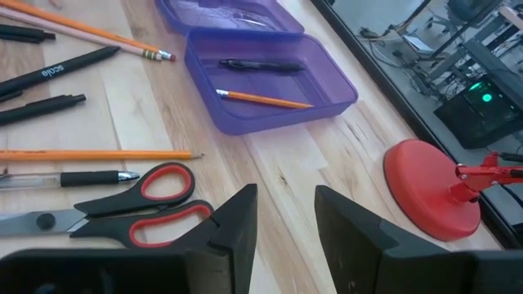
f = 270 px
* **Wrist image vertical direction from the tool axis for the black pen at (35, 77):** Up.
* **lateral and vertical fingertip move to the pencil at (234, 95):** Left by 2 inches, up by 0 inches.
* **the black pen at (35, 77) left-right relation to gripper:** Left.
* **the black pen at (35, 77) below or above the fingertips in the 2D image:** Above.
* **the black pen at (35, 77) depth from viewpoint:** 9 inches.
